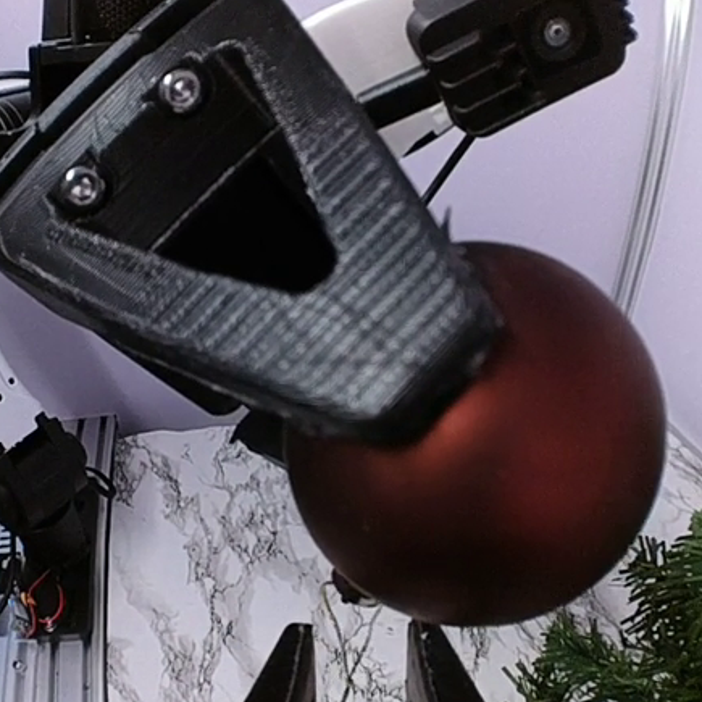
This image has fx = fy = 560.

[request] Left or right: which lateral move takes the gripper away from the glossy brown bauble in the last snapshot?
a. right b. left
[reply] b.
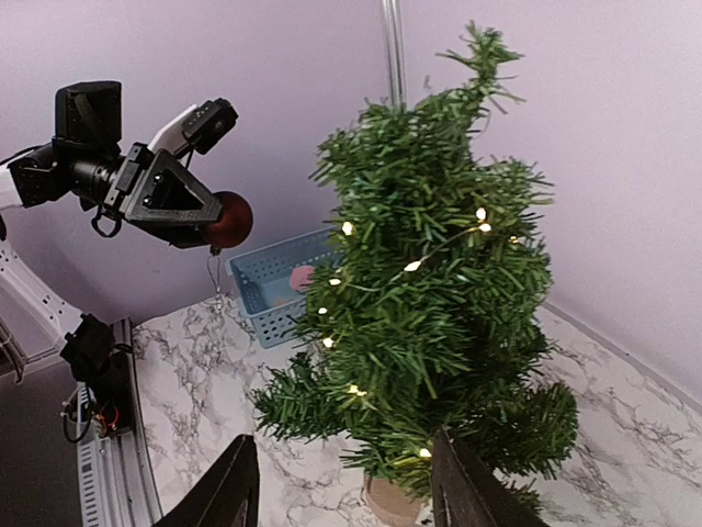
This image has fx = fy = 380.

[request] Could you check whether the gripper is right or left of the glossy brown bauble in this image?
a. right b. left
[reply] a.
